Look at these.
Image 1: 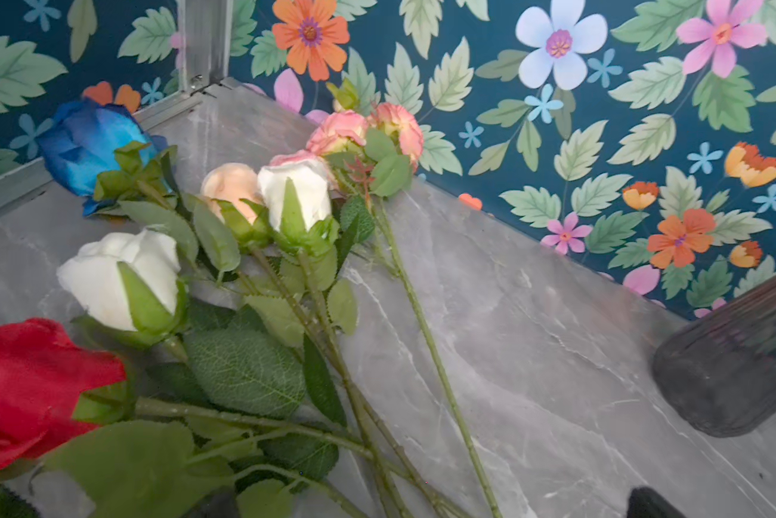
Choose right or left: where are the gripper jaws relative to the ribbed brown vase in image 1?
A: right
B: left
B
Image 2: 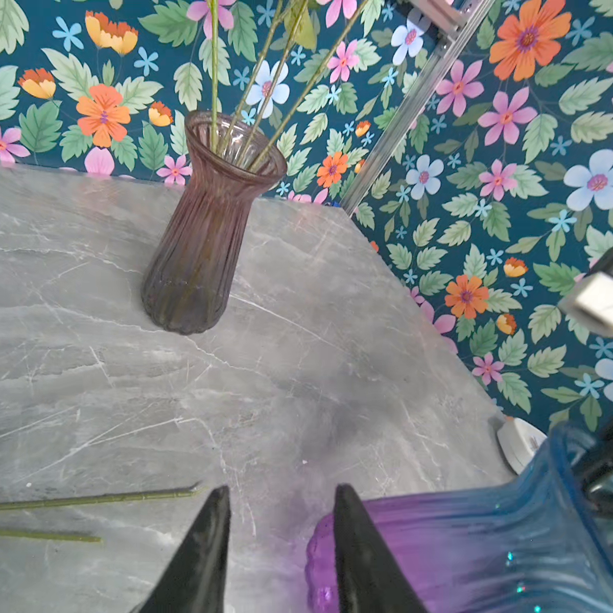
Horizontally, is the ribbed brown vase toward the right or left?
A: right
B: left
B
